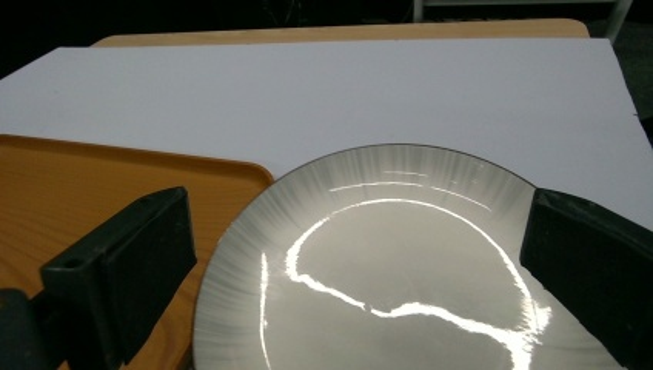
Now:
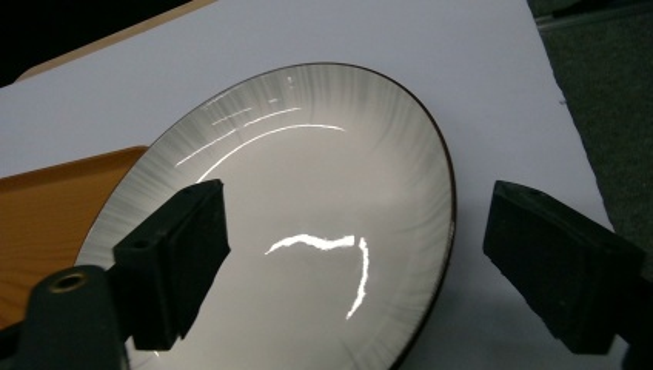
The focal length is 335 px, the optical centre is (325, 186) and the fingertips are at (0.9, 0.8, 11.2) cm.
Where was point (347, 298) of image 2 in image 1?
out of view
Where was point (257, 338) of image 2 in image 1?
out of view
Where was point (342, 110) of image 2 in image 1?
[478, 204]
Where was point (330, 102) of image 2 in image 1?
[467, 193]
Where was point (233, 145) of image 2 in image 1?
[358, 198]
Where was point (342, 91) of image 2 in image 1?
[485, 189]
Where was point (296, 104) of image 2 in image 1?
[431, 183]
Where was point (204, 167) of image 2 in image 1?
[326, 209]
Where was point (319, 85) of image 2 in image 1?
[462, 175]
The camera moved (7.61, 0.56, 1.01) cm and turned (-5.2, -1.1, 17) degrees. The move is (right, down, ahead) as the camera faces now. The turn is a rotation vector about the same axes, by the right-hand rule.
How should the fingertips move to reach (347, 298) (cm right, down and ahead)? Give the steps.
In image 1: out of view, so can't triangulate
Depth by eye ≈ 13.3 cm
Right of the camera = (x - centre x) × depth / focal length = (347 - 325) × 13.3 / 335 = 0.9 cm
Down from the camera = (y - centre y) × depth / focal length = (298 - 186) × 13.3 / 335 = 4.4 cm
Offset = (right, down, depth) - fingertips = (0.9, 4.4, 13.3) - (0.9, 0.8, 11.2) = (0.0, 3.6, 2.1) cm
If I closed now, would that point be between the fingertips? no
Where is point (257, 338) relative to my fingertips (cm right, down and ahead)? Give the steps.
In image 1: out of view, so can't triangulate
Depth by eye ≈ 13.7 cm
Right of the camera = (x - centre x) × depth / focal length = (257 - 325) × 13.7 / 335 = -2.8 cm
Down from the camera = (y - centre y) × depth / focal length = (338 - 186) × 13.7 / 335 = 6.2 cm
Offset = (right, down, depth) - fingertips = (-2.8, 6.2, 13.7) - (0.9, 0.8, 11.2) = (-3.7, 5.4, 2.5) cm
If I closed now, would that point be between the fingertips? no
